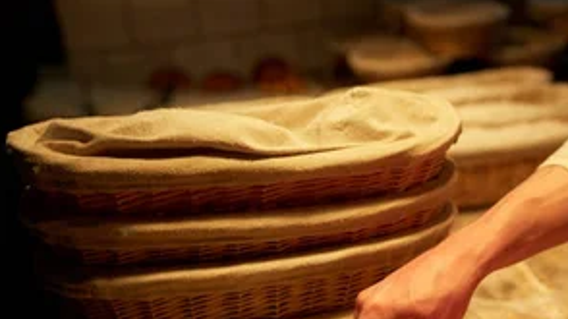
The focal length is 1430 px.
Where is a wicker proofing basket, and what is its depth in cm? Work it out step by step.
Pixel: (236, 173)
Edge pixels: (20, 173), (456, 138)
Size in pixels = √((456 − 20)² + (173 − 138)²) = 437 px
Physical size ≈ 34.1 cm
Distance from the camera = focal length × physical size / size in pixels = 1430 × 34.1 / 437 = 111.6 cm
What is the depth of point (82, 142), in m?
1.11
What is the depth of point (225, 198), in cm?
112.7
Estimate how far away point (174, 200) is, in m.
1.11
